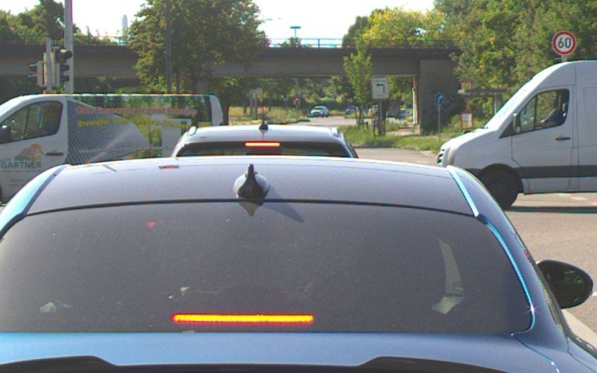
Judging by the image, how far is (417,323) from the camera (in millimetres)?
4996

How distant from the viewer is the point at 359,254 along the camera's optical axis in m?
5.24

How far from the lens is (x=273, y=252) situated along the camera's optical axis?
5055 millimetres

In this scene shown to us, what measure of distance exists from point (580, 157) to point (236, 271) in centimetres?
3716

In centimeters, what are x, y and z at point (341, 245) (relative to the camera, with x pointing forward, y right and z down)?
(521, 9, 13)

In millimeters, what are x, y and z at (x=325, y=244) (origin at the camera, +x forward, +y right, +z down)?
(5131, 57, 124)

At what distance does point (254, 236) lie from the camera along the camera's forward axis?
4770mm

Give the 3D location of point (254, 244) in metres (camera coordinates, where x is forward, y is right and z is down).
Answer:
(5.09, -0.09, 0.12)

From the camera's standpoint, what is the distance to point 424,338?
15.9ft

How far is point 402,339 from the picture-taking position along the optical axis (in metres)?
4.82

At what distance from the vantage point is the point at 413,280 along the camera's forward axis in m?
5.16

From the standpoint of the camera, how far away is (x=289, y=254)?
5.20 meters

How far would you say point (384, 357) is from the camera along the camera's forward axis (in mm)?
4878
